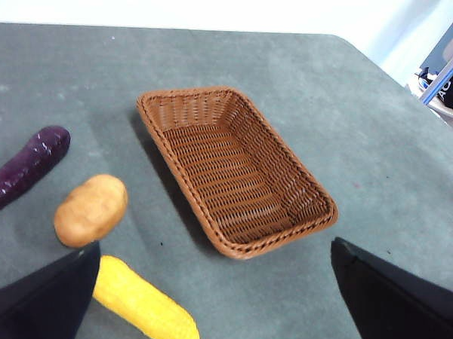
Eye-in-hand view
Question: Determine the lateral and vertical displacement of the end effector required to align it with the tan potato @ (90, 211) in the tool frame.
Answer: To center the tan potato @ (90, 211) on the tool axis, the gripper moves 13.3 cm to the left and 8.5 cm down.

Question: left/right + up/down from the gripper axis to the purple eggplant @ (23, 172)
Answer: Move 22.6 cm to the left and 6.0 cm down.

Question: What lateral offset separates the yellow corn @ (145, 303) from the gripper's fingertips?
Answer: 6.9 cm to the left.

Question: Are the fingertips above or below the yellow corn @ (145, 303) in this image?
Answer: In the image, the fingertips are above the yellow corn @ (145, 303).

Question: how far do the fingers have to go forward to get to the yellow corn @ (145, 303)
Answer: 15.4 cm along the approach axis.

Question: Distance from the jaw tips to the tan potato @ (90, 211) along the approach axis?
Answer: The tan potato @ (90, 211): 21.5 cm.

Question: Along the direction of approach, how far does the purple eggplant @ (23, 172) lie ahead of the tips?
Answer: Close to 26.5 cm.

